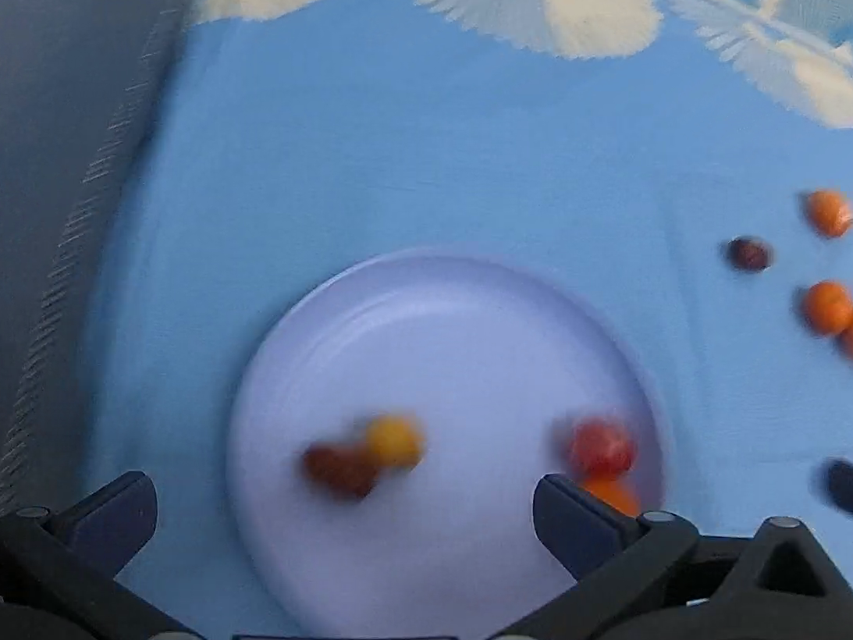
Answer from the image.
Splitting the image down the middle and listing items per half, on which half's list, right or left, does the red fruit at 601,447 not appear?
(A) right
(B) left
B
To put the yellow fruit at 394,442 on the opposite side of the red fruit at 601,447 in the camera's view, should it be moved left or right?
(A) left
(B) right
B
